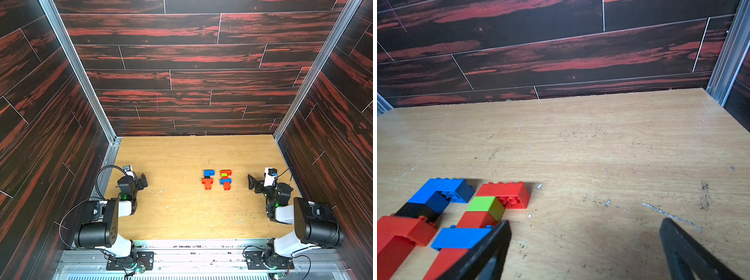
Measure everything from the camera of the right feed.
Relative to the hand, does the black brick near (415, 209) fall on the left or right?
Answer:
left
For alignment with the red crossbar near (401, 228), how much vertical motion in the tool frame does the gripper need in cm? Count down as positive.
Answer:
8.9
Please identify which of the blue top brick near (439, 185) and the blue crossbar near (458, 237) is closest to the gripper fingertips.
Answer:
blue crossbar
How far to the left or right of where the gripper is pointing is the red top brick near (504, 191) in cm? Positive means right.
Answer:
-10.5
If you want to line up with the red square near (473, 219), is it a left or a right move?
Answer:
left
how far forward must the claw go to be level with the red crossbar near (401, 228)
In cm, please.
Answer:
6.1
